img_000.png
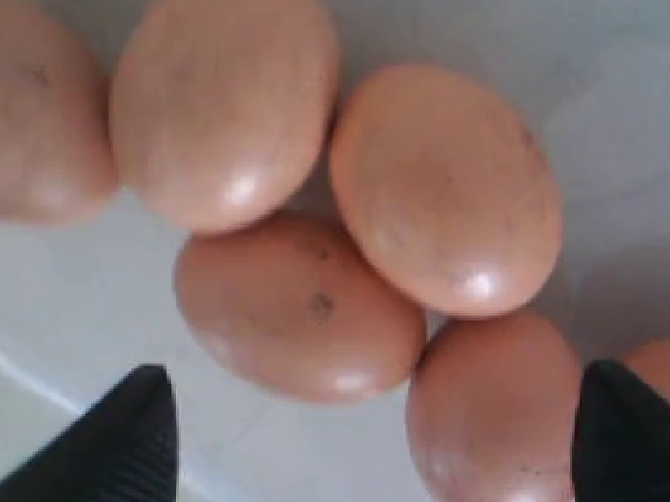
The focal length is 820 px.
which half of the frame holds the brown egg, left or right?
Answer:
Right
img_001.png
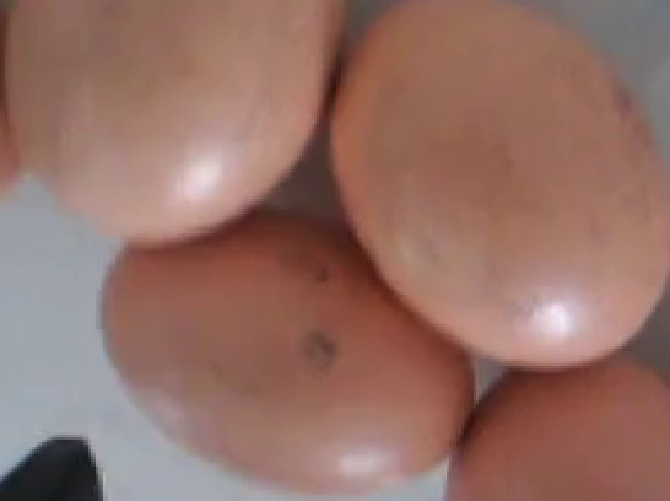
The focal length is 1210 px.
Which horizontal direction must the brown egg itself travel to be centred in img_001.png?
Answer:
Left
